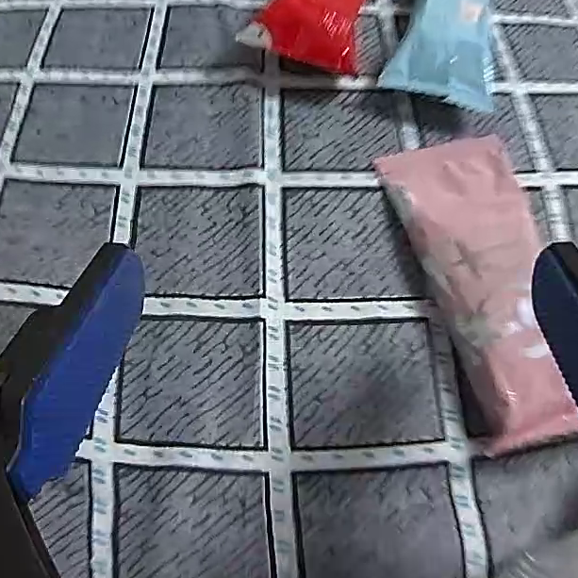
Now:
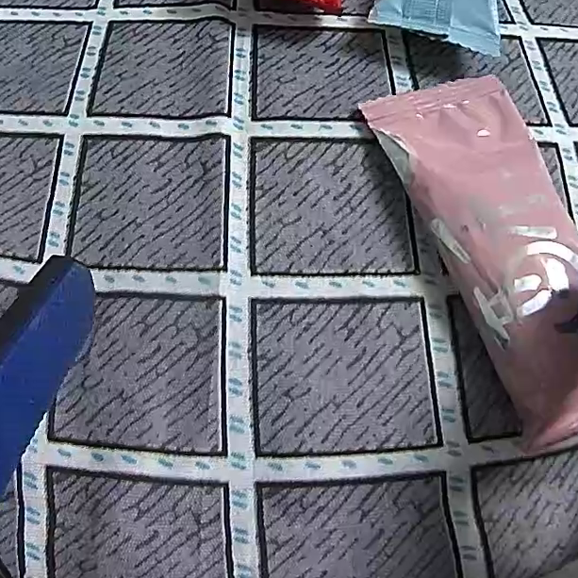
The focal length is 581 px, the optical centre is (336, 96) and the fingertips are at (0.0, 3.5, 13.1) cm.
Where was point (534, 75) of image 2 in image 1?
[524, 127]
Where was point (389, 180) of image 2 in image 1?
[399, 222]
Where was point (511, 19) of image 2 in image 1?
[504, 76]
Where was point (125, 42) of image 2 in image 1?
[169, 103]
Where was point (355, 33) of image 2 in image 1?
[368, 93]
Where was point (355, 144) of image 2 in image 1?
[370, 192]
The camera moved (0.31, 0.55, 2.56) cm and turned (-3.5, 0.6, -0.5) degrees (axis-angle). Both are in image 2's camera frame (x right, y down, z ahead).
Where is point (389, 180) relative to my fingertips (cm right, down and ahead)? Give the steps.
Same point in image 1: (399, 222)
Lens distortion: small
Without the rotation = (399, 222) rotated by (3.5, -0.6, 0.5) degrees = (391, 186)
Shift in y = 186 − 180 = 6 px, too small to triangulate
Estimated depth ≈ 13.5 cm
Right of the camera = (x − centre x) × depth ÷ focal length = (389 − 336) × 13.5 ÷ 581 = 1.2 cm
Down from the camera = (y − centre y) × depth ÷ focal length = (180 − 96) × 13.5 ÷ 581 = 2.0 cm
From the fingertips = (right, down, depth) − fingertips = (1.2, 2.0, 13.5) − (0.0, 3.5, 13.1) = (1.2, -1.5, 0.4) cm
Between the fingers? maybe
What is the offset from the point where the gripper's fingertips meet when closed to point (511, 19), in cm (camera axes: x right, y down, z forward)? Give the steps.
Same point in image 1: (504, 76)
Lens distortion: too large to triangulate
Estimated depth ≈ 17.5 cm
Right of the camera ≈ 5.5 cm
Down from the camera ≈ -2.4 cm
From the fingertips = (right, down, depth) − fingertips = (5.5, -2.4, 17.5) − (0.0, 3.5, 13.1) = (5.5, -5.9, 4.4) cm
Between the fingers? no
